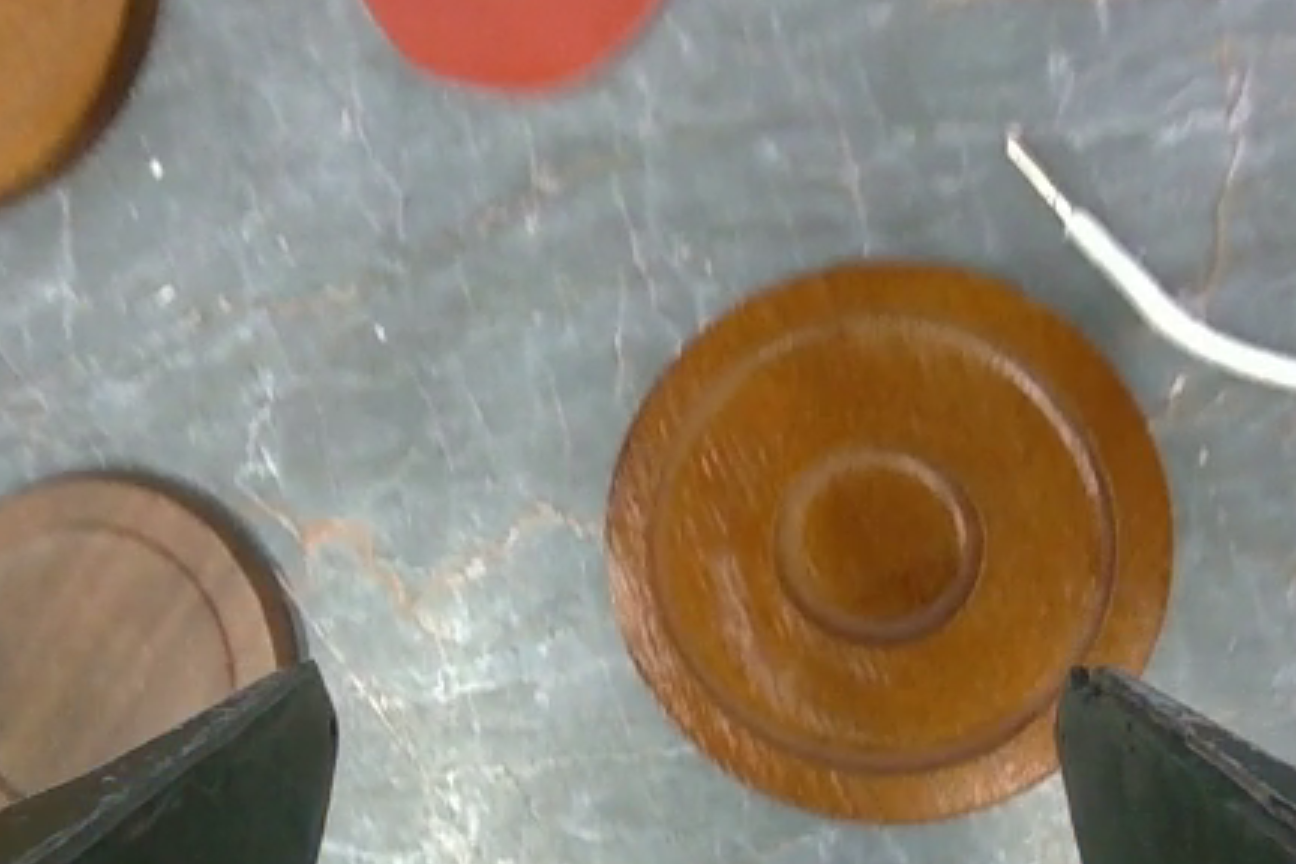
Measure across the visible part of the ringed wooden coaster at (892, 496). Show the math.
True span ≈ 10.8 cm
Edge pixels: (709, 750), (1067, 322)
Apparent span = √((1067 − 709)² + (750 − 322)²) = 558 px
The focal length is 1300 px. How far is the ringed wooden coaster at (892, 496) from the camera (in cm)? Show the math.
Depth = focal length × true span / apparent span = 1300 × 10.8 / 558 = 25.2 cm
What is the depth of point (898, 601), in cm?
25.6
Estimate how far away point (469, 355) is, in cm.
27.3
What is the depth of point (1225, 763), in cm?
10.8
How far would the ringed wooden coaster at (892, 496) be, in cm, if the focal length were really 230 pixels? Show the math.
Depth = focal length × true span / apparent span = 230 × 10.8 / 558 = 4.5 cm
